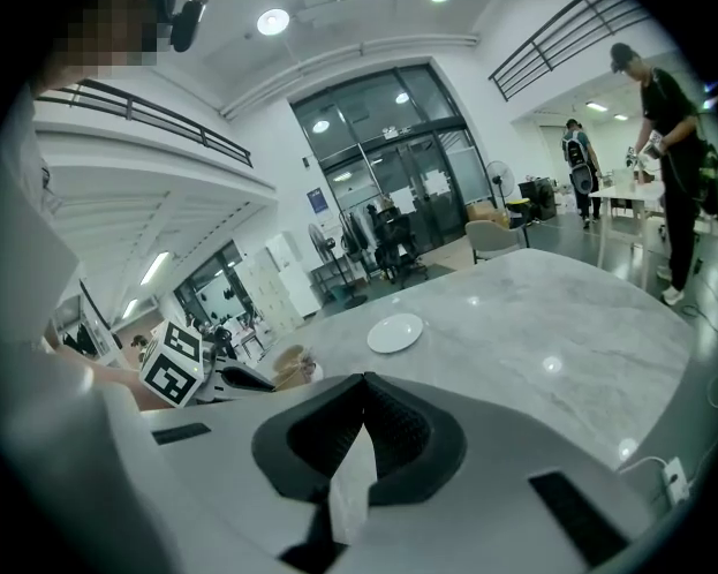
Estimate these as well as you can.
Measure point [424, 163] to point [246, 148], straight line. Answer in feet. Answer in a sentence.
From point [424, 163] to point [246, 148] it is 12.7 ft.
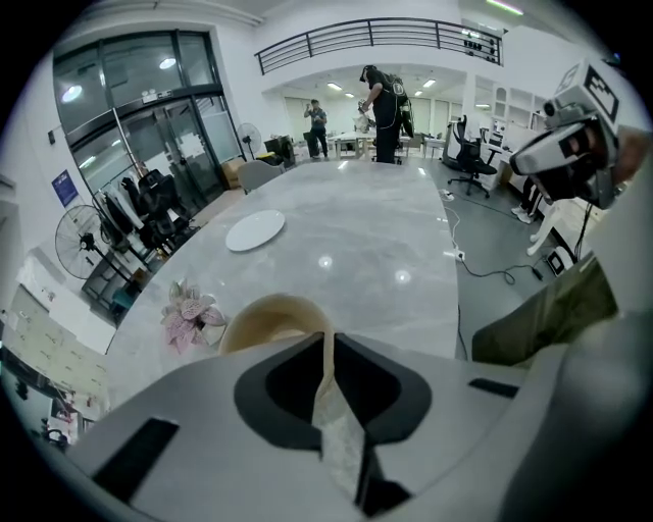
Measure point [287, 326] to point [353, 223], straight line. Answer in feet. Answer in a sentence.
From point [287, 326] to point [353, 223] it is 0.8 ft.
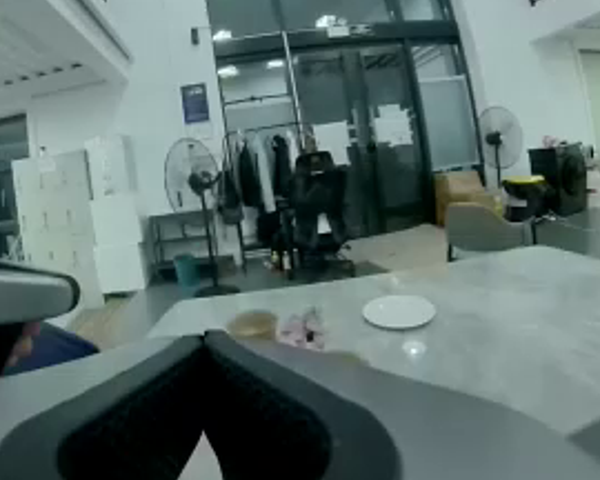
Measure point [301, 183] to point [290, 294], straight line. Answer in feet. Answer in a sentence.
From point [301, 183] to point [290, 294] it is 6.2 ft.
